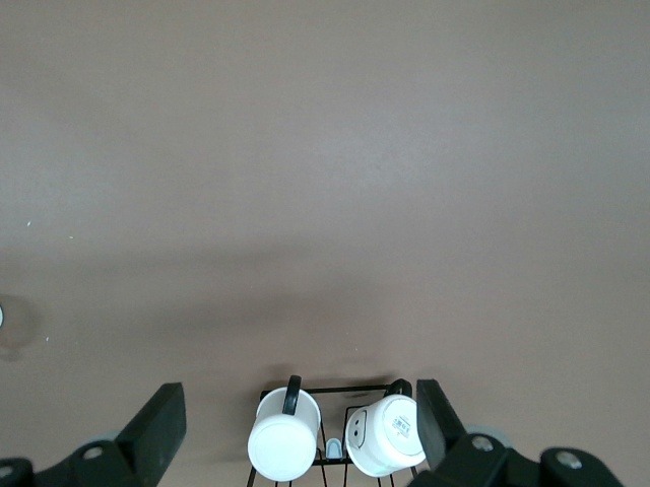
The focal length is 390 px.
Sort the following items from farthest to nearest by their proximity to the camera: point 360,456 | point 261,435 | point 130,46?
point 130,46, point 360,456, point 261,435

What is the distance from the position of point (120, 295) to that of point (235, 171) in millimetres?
270

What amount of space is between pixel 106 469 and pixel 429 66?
607 mm

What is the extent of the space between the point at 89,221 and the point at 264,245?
0.892 feet

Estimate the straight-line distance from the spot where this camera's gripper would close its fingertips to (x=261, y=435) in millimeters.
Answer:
367

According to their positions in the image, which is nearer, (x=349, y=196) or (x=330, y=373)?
(x=349, y=196)

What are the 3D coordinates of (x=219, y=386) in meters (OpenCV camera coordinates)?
(-0.176, 0.231, 0.641)

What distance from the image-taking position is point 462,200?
1.970 ft

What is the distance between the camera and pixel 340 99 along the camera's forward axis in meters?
0.58

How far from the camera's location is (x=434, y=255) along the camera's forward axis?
612mm

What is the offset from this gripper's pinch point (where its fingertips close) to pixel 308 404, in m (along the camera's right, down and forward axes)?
(-0.016, 0.162, 0.381)

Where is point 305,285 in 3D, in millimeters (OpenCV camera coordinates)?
(-35, 64, 618)

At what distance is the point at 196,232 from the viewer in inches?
23.84

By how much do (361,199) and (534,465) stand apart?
0.51 metres

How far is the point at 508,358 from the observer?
0.64m

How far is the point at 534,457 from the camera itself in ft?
2.17

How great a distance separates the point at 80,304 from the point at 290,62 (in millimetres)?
499

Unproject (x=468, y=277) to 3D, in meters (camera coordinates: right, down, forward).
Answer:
(0.222, 0.051, 0.617)

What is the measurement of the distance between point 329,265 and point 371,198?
12.2cm

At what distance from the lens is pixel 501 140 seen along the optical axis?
588 millimetres

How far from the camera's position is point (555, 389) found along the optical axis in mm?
644

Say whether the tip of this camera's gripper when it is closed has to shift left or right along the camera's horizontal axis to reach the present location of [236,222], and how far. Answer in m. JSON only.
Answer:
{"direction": "left", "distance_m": 0.130}

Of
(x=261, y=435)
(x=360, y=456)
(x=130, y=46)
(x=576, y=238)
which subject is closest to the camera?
(x=261, y=435)

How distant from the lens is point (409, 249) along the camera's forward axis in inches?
24.04

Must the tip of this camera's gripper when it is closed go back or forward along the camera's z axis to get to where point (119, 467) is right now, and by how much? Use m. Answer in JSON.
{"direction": "back", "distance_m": 0.067}

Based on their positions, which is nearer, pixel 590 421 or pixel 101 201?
pixel 101 201

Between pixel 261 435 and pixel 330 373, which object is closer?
pixel 261 435
